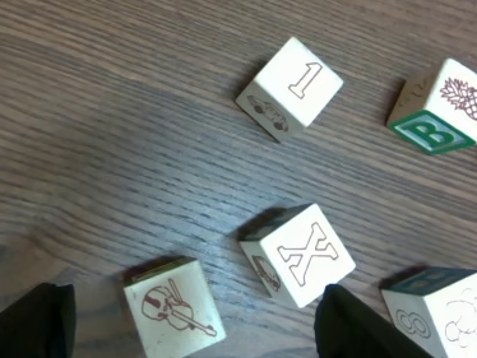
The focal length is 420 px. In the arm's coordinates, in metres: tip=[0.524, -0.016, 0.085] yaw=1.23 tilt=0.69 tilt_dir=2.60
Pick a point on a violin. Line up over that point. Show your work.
Violin: pixel (167, 308)
Where the gripper would land: (152, 287)
Gap right in the picture ≈ 0.006 m
Gap up in the picture ≈ -0.007 m
Picture right, in the arm's axes = (cos(yaw), sin(yaw)) = (cos(1.23), sin(1.23)) = (0.334, 0.942)
Picture up, in the arm's axes = (-sin(yaw), cos(yaw)) = (-0.942, 0.334)
Move = gap right · picture right + gap up · picture up = 0.006 · (0.334, 0.942) + (-0.007) · (-0.942, 0.334) = (0.009, 0.003) m
New position = tip + move = (0.524, -0.016) + (0.009, 0.003) = (0.533, -0.013) m
Length of the move = √(0.009² + 0.003²) = 0.009 m
Lined up already (within 0.02 m)? 0.009 < 0.02, so yes
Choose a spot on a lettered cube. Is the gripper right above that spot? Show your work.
Lettered cube: pixel (441, 307)
Where the gripper would land: (152, 287)
Gap right in the picture ≈ 0.118 m
Gap up in the picture ≈ -0.009 m
Picture right, in the arm's axes = (cos(yaw), sin(yaw)) = (cos(1.23), sin(1.23)) = (0.334, 0.942)
Picture up, in the arm's axes = (-sin(yaw), cos(yaw)) = (-0.942, 0.334)
Move = gap right · picture right + gap up · picture up = 0.118 · (0.334, 0.942) + (-0.009) · (-0.942, 0.334) = (0.048, 0.108) m
New position = tip + move = (0.524, -0.016) + (0.048, 0.108) = (0.572, 0.092) m
Length of the move = √(0.048² + 0.108²) = 0.118 m
Lined up (within 0.02 m)? 0.118 ≥ 0.02, so no
